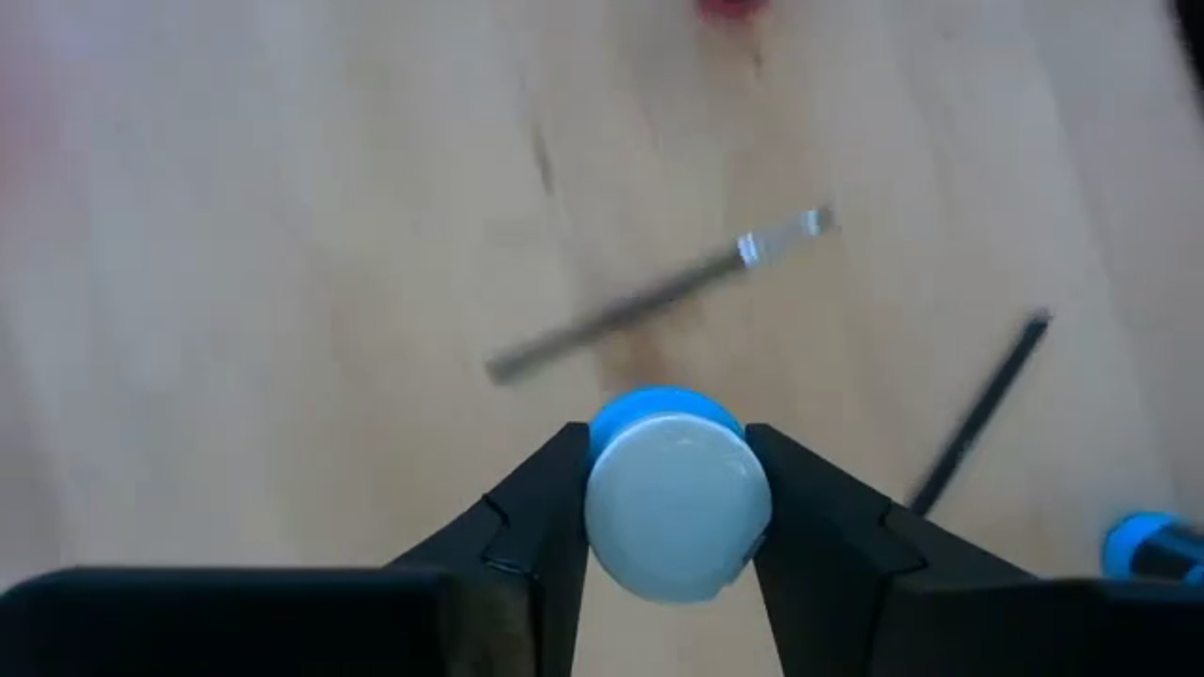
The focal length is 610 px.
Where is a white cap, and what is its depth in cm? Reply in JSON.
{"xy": [606, 493], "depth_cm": 8.5}
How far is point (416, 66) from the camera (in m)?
0.238
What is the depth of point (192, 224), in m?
0.247
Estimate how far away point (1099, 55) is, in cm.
21.6
